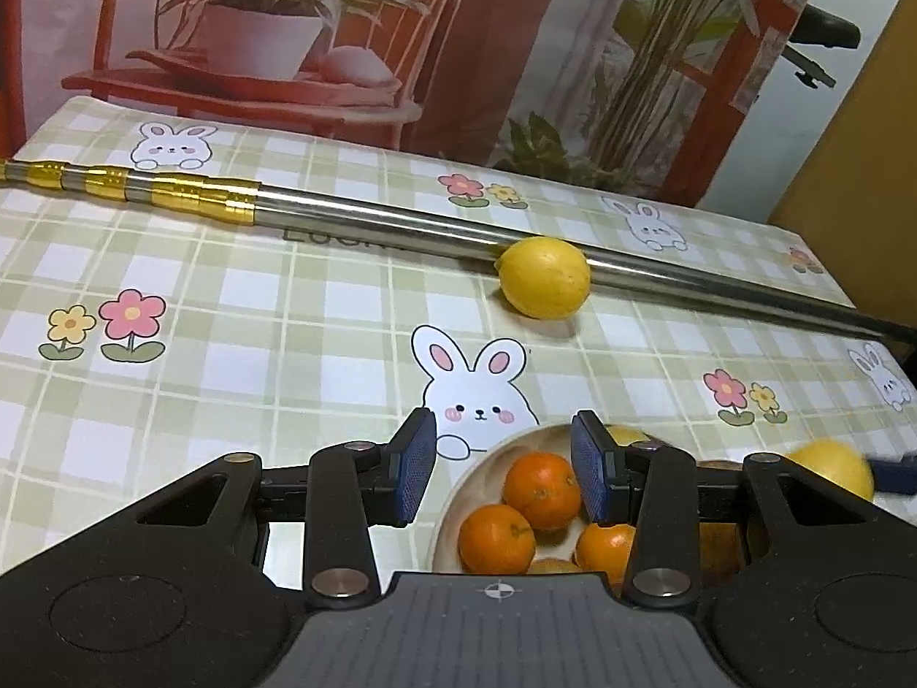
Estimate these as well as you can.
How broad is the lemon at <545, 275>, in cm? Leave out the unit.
5.9
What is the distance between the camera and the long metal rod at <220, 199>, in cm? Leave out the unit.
32.3
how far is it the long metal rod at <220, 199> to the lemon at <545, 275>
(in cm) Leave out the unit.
22.0
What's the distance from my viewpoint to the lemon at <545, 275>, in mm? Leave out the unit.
346
